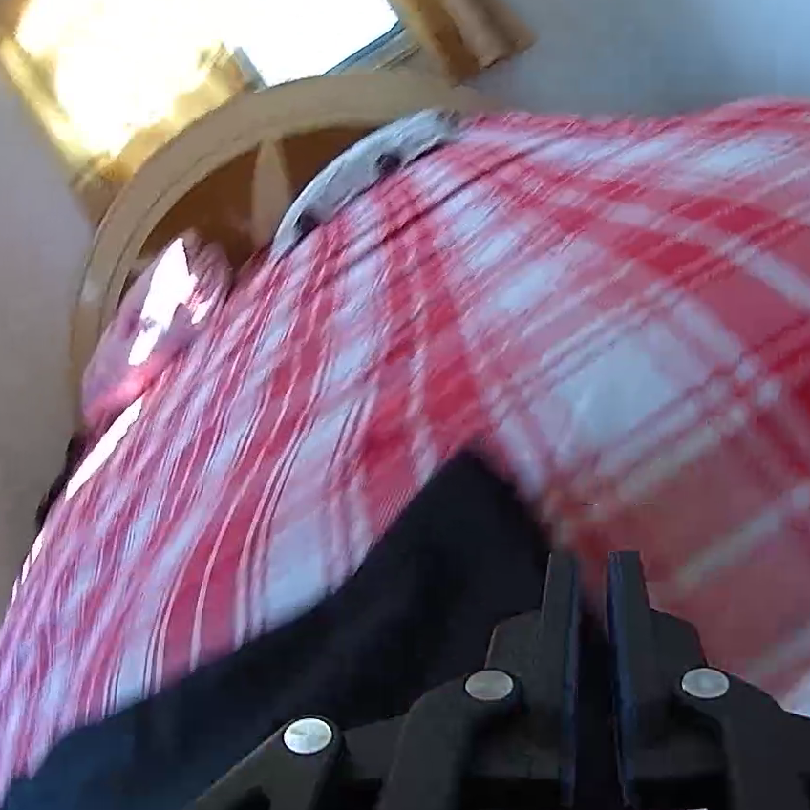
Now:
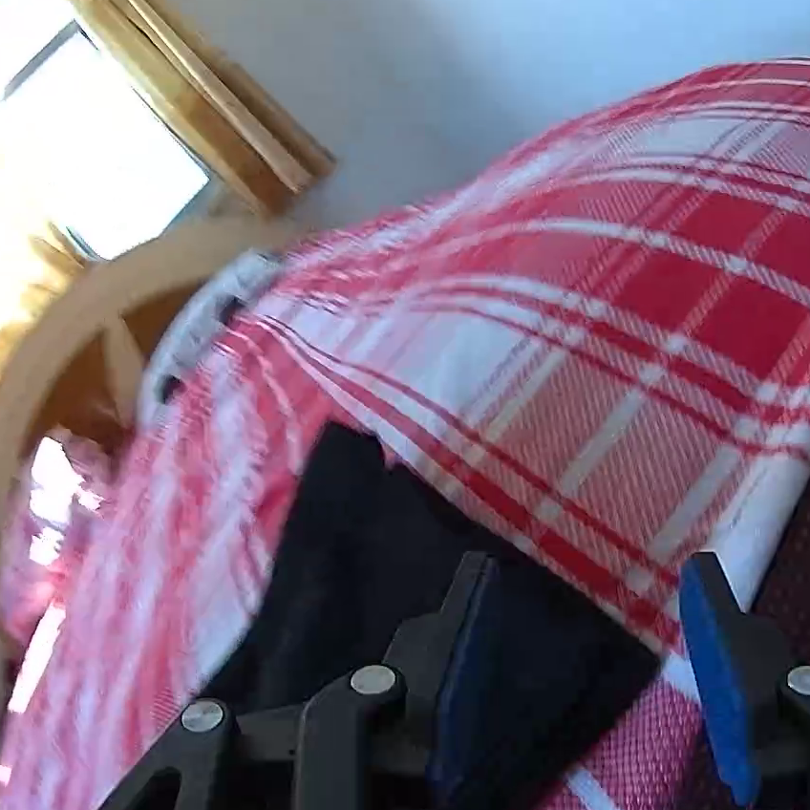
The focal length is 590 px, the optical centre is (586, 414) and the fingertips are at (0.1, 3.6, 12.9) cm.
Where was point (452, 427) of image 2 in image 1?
[584, 465]
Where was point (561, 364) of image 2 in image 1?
[711, 447]
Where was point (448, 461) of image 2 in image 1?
[571, 501]
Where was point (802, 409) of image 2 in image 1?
out of view
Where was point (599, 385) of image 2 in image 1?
[742, 487]
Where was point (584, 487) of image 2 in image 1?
[693, 593]
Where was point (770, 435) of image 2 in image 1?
out of view
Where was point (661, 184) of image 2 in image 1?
out of view
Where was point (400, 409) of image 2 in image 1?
[535, 413]
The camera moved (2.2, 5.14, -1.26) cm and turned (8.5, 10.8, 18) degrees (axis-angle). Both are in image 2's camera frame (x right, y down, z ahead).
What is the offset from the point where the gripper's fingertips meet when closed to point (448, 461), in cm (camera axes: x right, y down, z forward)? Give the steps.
Match in image 1: (571, 501)
Lens distortion: small
Corrected for the turn = (571, 501) rotated by (-8.5, -10.8, -18) degrees = (501, 613)
Parallax in y = 613 − 461 = 152 px
Pixels from centre = 613 − 414 = 199 px
Depth = (focal length × move down − pixels from centre × move ahead) ÷ parallax = (590 × 5.14 − 199 × (-1.26)) ÷ 152 = (3032.6 − (-250.74)) ÷ 152 = 3283.34 ÷ 152 = 21.6 cm
Right of the camera ≈ -5.2 cm
Down from the camera ≈ 1.8 cm
Offset = (right, down, depth) − fingertips = (-5.2, 1.8, 21.6) − (0.1, 3.6, 12.9) = (-5.3, -1.8, 8.7) cm
Between the fingers? no
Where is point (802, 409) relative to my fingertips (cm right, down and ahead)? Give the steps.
Match in image 1: out of view, so can't triangulate
Depth by eye ≈ 16.6 cm
Right of the camera ≈ 6.4 cm
Down from the camera ≈ -0.2 cm
Offset = (right, down, depth) − fingertips = (6.4, -0.2, 16.6) − (0.1, 3.6, 12.9) = (6.3, -3.8, 3.7) cm
Between the fingers? no
